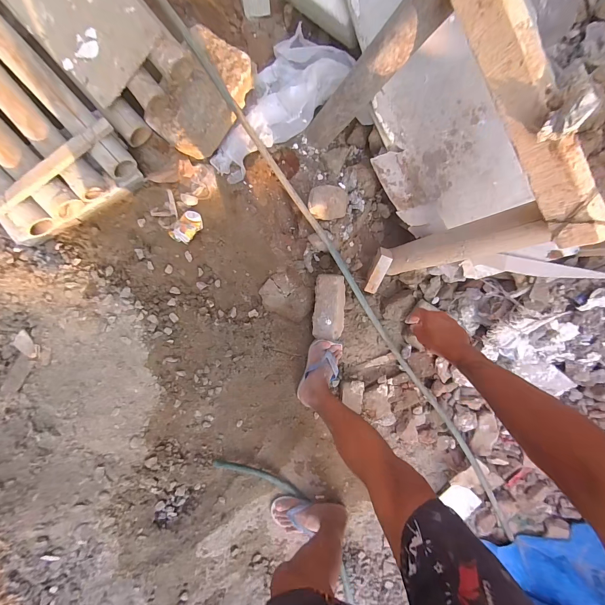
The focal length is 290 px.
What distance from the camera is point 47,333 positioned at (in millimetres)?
904

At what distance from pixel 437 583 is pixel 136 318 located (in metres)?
0.934

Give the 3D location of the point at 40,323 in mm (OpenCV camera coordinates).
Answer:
(-816, 66, 915)

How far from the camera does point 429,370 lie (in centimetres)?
100.3

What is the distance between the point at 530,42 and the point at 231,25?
2.974ft

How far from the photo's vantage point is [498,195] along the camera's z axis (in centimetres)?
74.8

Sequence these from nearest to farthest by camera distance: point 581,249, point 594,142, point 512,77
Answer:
point 512,77, point 594,142, point 581,249

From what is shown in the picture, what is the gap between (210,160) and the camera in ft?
2.967

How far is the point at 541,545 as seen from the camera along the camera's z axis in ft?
3.419

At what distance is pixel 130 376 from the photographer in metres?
0.899

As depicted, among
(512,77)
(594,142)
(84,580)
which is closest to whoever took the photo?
(512,77)

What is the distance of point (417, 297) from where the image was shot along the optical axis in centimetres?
93.5

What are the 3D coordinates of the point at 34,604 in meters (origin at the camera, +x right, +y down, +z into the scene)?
(-0.728, 0.821, 0.799)

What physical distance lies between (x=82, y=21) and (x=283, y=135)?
578 millimetres

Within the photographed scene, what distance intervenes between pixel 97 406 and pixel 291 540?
768 millimetres

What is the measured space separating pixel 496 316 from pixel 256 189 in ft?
2.653

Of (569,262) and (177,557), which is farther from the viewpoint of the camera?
(177,557)

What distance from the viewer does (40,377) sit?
90.2cm

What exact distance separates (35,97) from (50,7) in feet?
0.791

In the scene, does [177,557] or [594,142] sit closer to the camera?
[594,142]

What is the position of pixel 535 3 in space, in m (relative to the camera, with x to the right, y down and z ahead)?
(0.480, -0.618, 0.608)

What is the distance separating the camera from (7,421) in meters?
0.867

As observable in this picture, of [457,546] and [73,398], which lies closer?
[457,546]
